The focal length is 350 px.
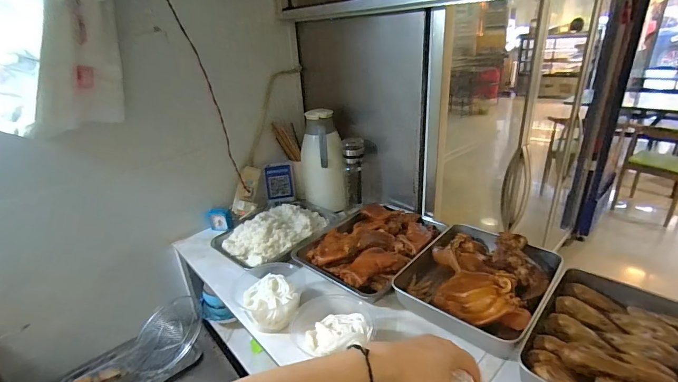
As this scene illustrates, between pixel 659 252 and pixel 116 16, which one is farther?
pixel 659 252

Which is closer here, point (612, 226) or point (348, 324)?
point (348, 324)

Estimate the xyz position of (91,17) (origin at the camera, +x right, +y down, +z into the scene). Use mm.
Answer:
(-448, -315, 629)

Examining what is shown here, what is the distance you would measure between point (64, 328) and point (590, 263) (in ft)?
8.625

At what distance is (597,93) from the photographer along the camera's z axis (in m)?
1.861

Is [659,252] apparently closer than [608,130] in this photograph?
No

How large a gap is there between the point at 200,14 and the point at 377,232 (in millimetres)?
656

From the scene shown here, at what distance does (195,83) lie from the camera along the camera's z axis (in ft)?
3.107

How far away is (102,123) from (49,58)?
7.65 inches

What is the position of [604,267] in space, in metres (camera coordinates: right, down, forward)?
(1.659, 0.475, 2.163)

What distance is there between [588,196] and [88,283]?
7.904ft

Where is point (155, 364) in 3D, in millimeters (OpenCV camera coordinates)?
(-490, 464, 927)

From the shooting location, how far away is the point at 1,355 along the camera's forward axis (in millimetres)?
753

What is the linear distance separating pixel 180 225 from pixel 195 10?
0.650 meters

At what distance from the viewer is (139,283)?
104.3 cm

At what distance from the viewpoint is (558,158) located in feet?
5.538

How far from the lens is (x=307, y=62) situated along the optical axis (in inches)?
42.97

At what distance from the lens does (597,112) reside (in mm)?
1861

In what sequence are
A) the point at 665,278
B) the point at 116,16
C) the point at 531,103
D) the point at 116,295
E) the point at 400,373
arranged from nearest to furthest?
the point at 400,373 < the point at 116,16 < the point at 116,295 < the point at 531,103 < the point at 665,278

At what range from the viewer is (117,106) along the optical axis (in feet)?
2.521

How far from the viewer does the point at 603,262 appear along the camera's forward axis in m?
2.165

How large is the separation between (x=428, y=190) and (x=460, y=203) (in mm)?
414

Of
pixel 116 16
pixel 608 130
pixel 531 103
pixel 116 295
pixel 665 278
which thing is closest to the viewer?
pixel 116 16
